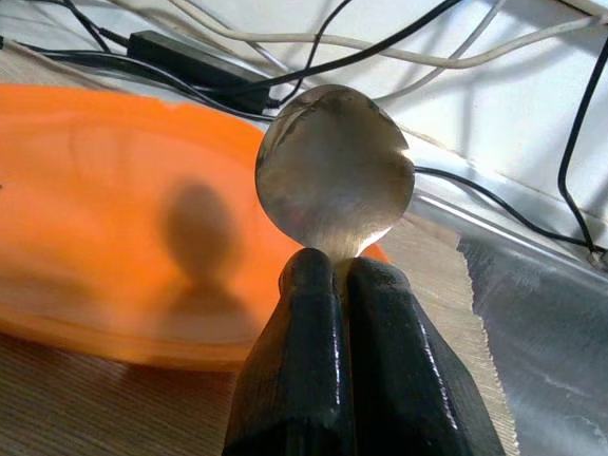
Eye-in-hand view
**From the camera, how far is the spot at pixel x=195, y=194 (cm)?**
22.2cm

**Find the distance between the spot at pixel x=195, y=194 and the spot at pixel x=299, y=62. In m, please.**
0.270m

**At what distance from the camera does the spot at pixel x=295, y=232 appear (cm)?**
11.4cm

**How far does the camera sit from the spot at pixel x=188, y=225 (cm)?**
19.7cm

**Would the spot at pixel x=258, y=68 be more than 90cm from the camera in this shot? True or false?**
False

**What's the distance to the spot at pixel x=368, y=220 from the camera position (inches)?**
4.4in

